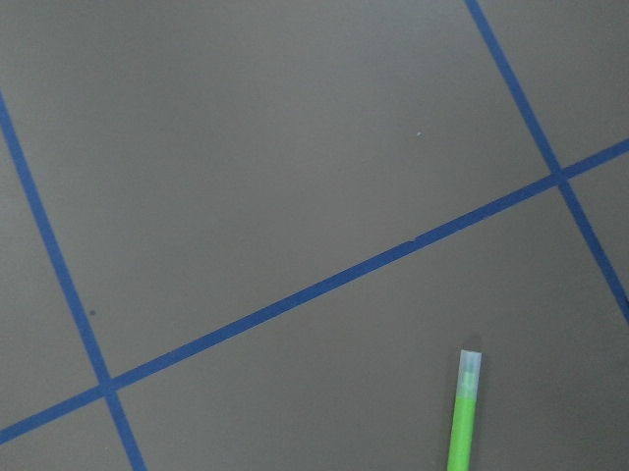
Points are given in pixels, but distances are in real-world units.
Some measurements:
Prompt: How far is point (x=113, y=285) located from point (x=388, y=40)?
Response: 31.0 centimeters

Prompt: Are the camera and point (x=543, y=304) less than 20 centimeters apart? (yes/no)
Response: no

Prompt: Please report the distance between the lens and point (x=388, y=40).
Response: 39.4 centimeters

Prompt: Looking at this photo, what's the depth of point (x=308, y=157)?
Response: 38.4 centimeters

Prompt: Distance from camera to point (x=103, y=174): does it exceed 20 centimeters? (yes/no)
Response: yes

Prompt: What's the distance from my viewpoint to point (x=271, y=427)?
Response: 36.3 centimeters

Prompt: Estimate the true distance between point (x=543, y=304) and point (x=271, y=427).
Response: 24.2 centimeters

